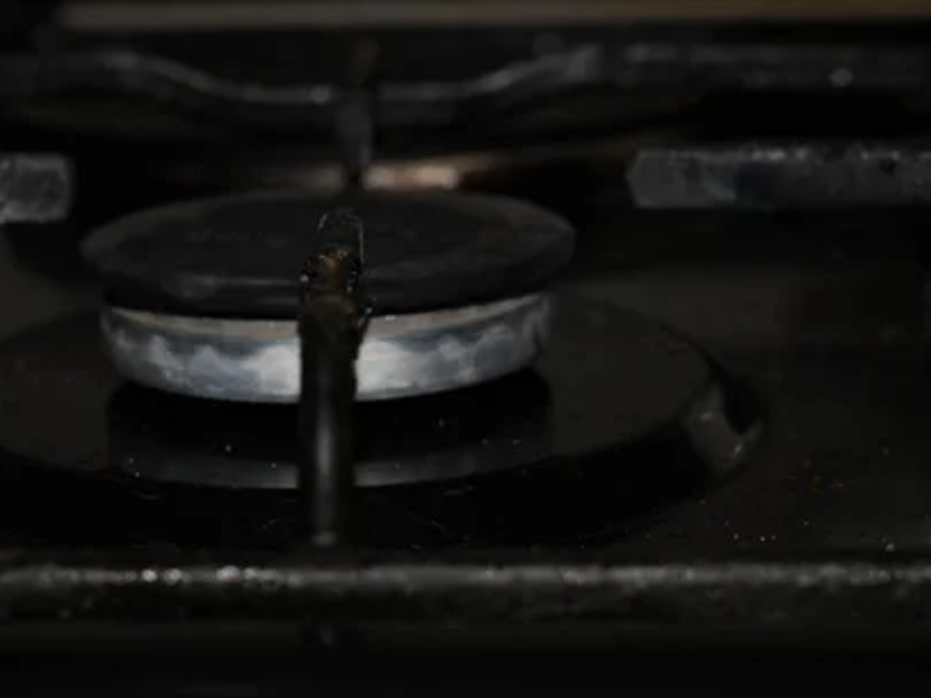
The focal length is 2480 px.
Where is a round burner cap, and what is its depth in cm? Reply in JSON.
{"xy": [284, 238], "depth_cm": 39.2}
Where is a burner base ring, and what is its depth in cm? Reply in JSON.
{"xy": [279, 350], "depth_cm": 36.5}
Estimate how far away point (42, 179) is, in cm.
42.0
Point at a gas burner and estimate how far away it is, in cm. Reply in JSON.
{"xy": [407, 452], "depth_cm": 36.4}
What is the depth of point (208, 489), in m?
0.353
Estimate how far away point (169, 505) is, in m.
0.348
